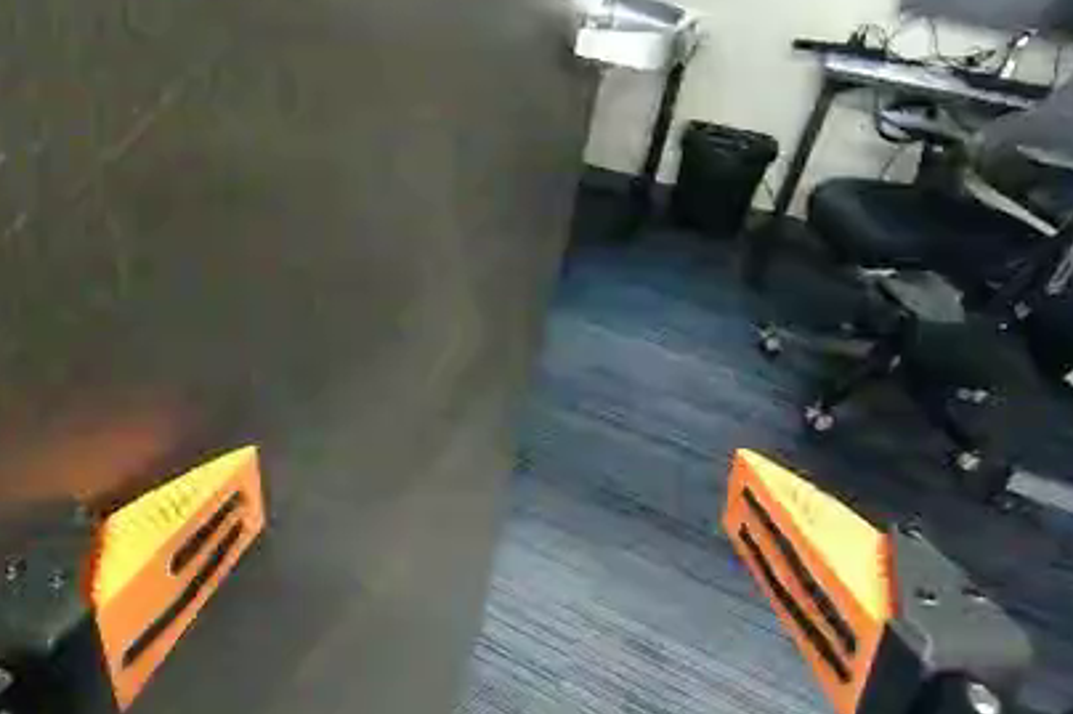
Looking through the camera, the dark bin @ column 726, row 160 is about 2.5 m away.
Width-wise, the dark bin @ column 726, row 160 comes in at 0.3 m.
